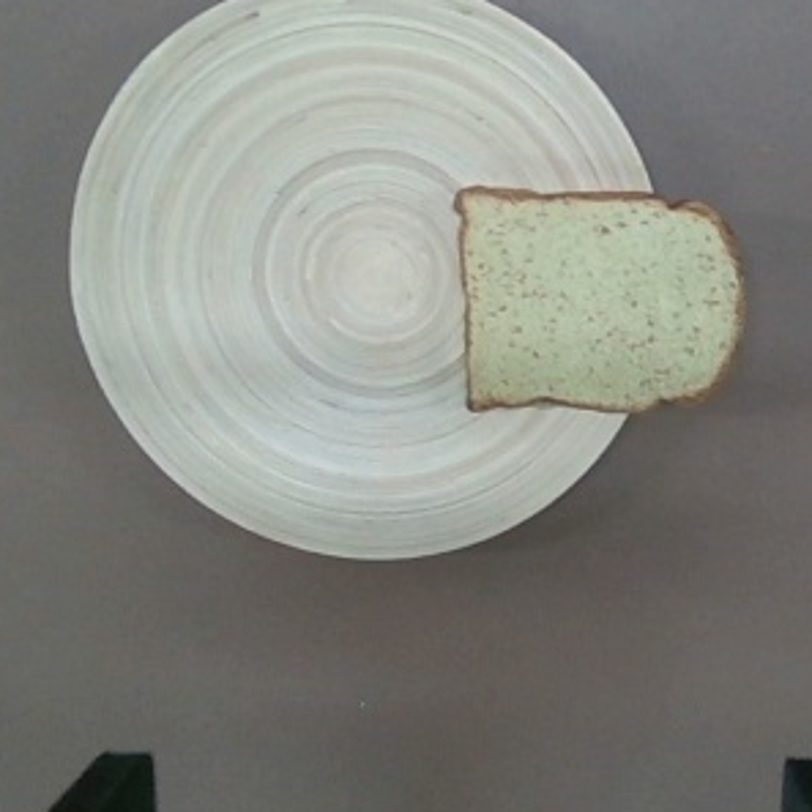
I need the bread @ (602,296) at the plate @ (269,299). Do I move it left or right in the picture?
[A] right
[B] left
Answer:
[B]
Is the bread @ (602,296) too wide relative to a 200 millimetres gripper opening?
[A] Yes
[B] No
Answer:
[B]
